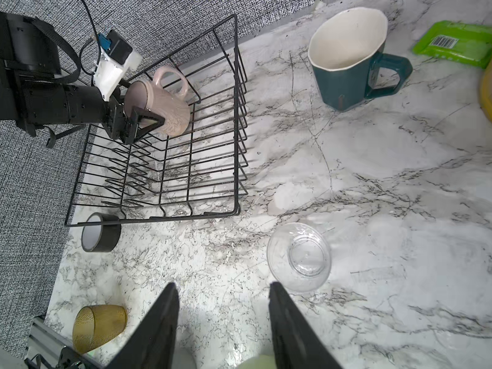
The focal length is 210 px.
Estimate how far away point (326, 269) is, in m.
0.287
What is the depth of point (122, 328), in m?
0.443
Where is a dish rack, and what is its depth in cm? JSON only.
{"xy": [165, 178], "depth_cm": 52.0}
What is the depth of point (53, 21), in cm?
58.8
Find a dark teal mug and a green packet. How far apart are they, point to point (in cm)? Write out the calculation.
Dark teal mug: pixel (335, 54), depth ≈ 29.3 cm
Green packet: pixel (462, 42), depth ≈ 27.3 cm
Difference in the image plane ≈ 15.8 cm
Depth difference = 29.3 - 27.3 = 2.0 cm
Total distance = √(difference in the image plane² + depth difference²) = √(15.8² + 2.0²) = 15.9 cm
